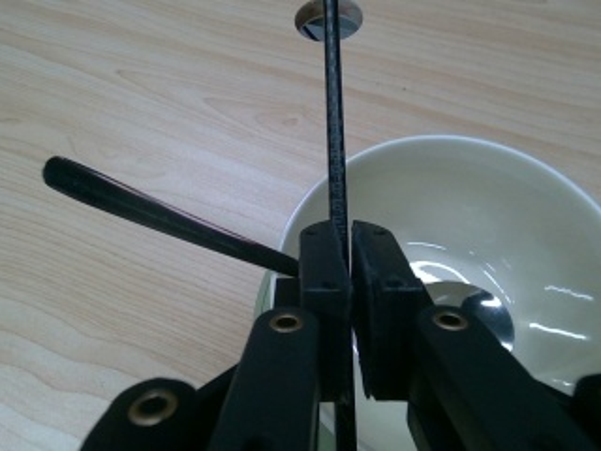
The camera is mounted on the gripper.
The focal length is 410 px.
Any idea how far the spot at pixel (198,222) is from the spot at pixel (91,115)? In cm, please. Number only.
20.1
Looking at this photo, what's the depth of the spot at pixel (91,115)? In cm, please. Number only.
27.7
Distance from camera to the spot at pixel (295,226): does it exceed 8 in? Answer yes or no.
No.
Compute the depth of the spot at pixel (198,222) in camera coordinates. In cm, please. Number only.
12.6
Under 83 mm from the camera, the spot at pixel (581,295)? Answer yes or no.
No.
